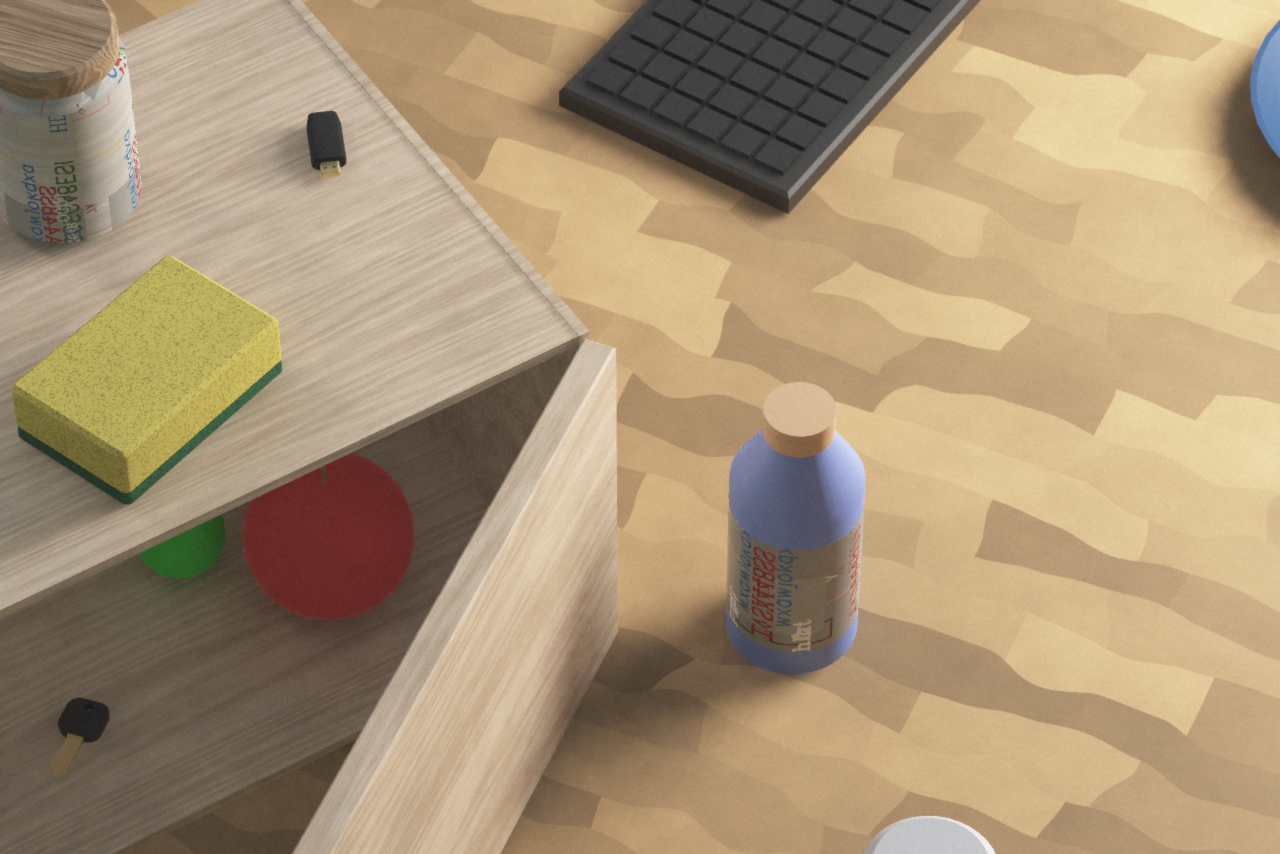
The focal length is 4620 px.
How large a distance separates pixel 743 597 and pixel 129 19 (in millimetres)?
495

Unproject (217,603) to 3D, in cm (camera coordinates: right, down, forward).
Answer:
(-18.3, 7.6, 200.2)

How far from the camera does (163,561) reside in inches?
78.26

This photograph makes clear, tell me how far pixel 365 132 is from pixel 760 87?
31.3 cm

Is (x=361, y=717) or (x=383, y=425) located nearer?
(x=383, y=425)

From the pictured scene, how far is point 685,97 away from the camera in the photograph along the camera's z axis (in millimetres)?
2192

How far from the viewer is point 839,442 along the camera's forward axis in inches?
75.38

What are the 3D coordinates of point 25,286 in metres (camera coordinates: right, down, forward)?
(-0.250, -0.057, 1.880)

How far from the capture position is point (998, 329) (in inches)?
83.30

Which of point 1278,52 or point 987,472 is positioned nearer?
point 987,472

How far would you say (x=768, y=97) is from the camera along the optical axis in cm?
219.3

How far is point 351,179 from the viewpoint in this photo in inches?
75.61

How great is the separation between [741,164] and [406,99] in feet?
0.559

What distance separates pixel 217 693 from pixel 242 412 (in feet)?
0.595

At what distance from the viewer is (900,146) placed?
2194 millimetres

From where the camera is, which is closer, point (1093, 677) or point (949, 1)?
point (1093, 677)

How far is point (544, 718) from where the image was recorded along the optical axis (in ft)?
6.300
